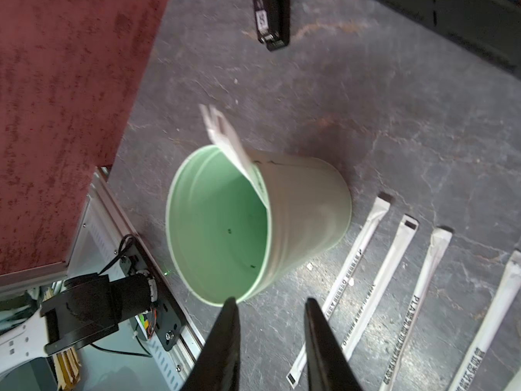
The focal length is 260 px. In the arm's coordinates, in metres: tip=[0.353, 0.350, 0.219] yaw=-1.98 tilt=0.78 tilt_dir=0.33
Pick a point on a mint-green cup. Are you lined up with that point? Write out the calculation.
Mint-green cup: pixel (238, 242)
Spot straight below the gripper: (387, 236)
Gap right in the picture ≈ -0.124 m
Gap up in the picture ≈ -0.006 m
Picture right, in the arm's axes = (cos(yaw), sin(yaw)) = (cos(-1.98), sin(-1.98)) = (-0.398, -0.917)
Picture up, in the arm's axes = (-sin(yaw), cos(yaw)) = (0.917, -0.398)
Move = gap right · picture right + gap up · picture up = -0.124 · (-0.398, -0.917) + (-0.006) · (0.917, -0.398) = (0.044, 0.116) m
Target = tip + move = (0.353, 0.350) + (0.044, 0.116) = (0.397, 0.466) m
Distance to move = √(0.044² + 0.116²) = 0.124 m
Lined up (within 0.02 m)? 0.124 ≥ 0.02, so no
